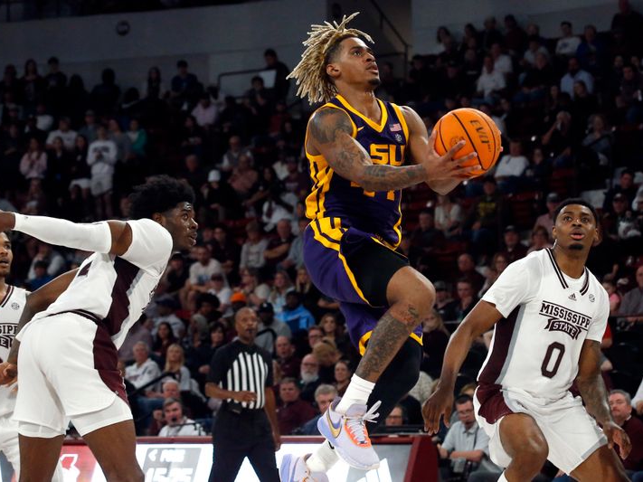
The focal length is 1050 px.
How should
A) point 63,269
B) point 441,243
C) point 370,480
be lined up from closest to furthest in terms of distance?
point 370,480
point 441,243
point 63,269

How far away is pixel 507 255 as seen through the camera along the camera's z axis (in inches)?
511

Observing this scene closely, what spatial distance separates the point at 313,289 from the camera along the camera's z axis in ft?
46.7

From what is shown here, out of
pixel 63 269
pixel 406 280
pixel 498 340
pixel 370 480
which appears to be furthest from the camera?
pixel 63 269

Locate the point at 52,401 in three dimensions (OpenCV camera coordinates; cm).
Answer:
(-143, 85, 553)

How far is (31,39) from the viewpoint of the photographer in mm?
23440

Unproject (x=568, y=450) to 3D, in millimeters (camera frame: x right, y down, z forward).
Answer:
(1558, 1324, 6624)

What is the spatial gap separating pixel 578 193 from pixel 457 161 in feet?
32.6

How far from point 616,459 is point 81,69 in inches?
743

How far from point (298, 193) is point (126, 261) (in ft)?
37.3

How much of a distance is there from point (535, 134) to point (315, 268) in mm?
10981

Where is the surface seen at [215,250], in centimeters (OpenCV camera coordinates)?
(-169, 16, 1668)

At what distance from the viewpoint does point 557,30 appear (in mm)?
19189

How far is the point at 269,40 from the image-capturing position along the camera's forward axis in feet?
72.3

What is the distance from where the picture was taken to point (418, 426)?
404 inches

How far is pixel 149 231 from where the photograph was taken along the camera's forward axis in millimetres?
5573

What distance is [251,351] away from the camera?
398 inches

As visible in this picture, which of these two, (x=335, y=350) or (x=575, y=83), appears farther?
(x=575, y=83)

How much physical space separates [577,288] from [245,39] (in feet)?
53.7

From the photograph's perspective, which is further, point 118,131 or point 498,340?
point 118,131

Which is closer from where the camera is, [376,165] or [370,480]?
[376,165]

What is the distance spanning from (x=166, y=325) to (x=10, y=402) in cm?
745

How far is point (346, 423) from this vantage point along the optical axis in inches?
208
